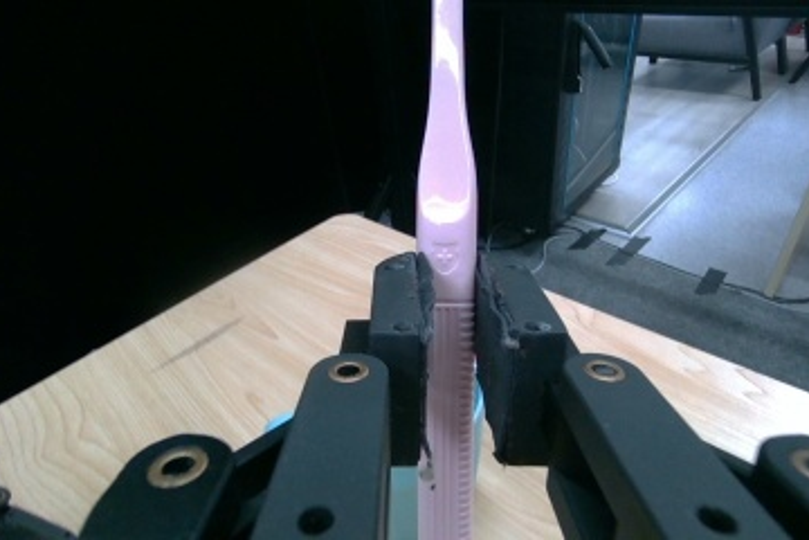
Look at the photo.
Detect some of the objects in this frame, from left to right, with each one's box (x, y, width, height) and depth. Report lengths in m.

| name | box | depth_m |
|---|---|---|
| black cable | [479, 220, 58, 32] | 1.661 |
| gray chair | [638, 16, 160, 83] | 2.531 |

